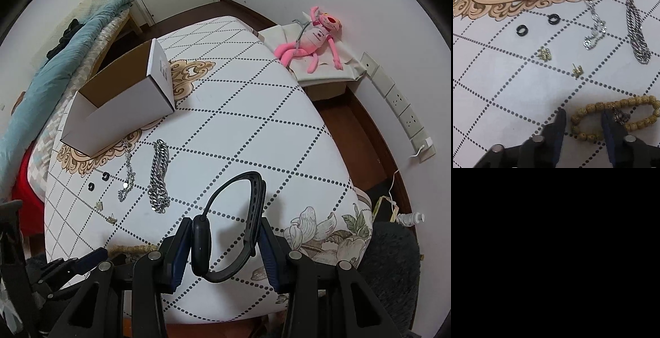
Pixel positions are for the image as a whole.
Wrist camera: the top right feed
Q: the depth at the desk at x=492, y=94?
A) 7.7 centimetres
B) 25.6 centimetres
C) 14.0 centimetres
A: C
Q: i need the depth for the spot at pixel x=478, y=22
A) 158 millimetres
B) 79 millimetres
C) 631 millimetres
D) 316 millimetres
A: A
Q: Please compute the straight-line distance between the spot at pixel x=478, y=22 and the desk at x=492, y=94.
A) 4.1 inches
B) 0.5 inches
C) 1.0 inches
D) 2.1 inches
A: A
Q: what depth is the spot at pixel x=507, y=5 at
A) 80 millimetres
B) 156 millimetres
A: B
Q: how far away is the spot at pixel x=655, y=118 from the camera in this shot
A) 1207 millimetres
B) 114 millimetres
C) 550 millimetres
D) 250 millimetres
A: B
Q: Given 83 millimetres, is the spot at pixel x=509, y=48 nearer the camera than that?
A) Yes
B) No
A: B
